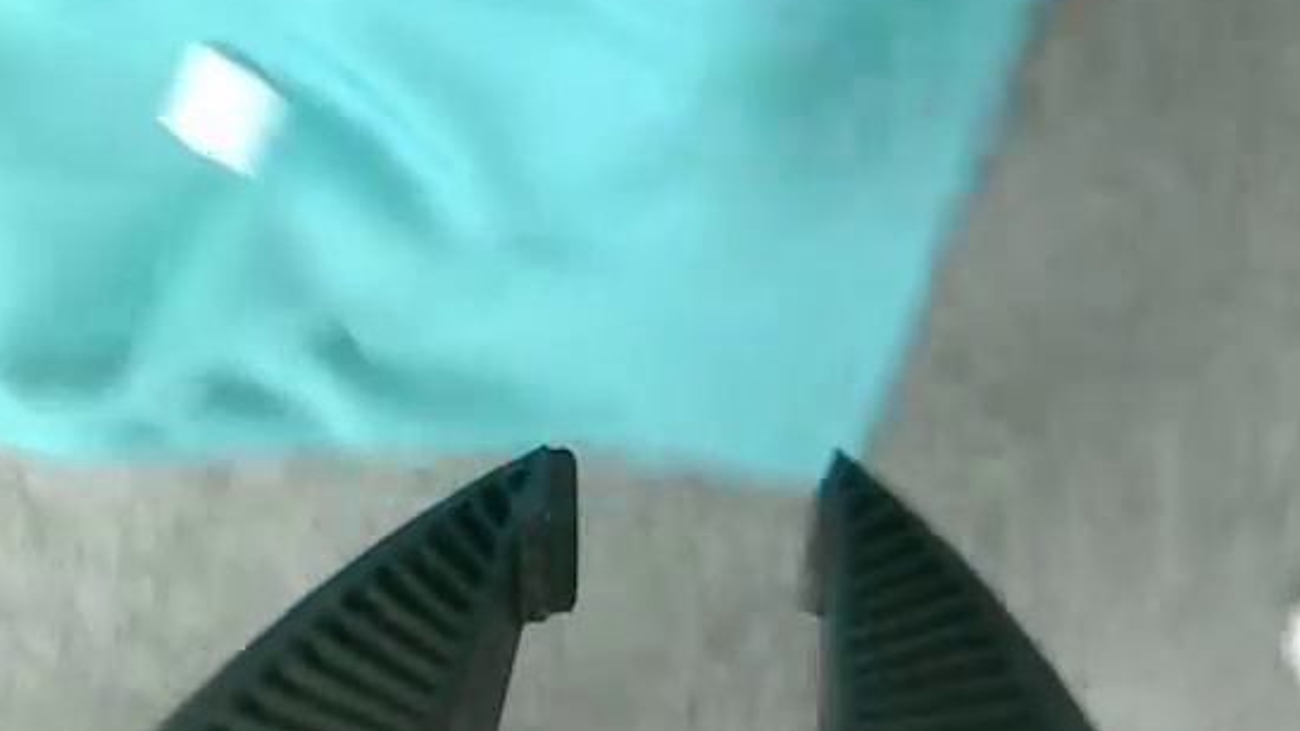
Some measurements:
- Pulling the small white tag at column 222, row 110 toward the side edge of the photo it's farthest from: right or left?
- Right
- Were the photo reflected across its vertical midline, where would the small white tag at column 222, row 110 end up, right or left?
- Right
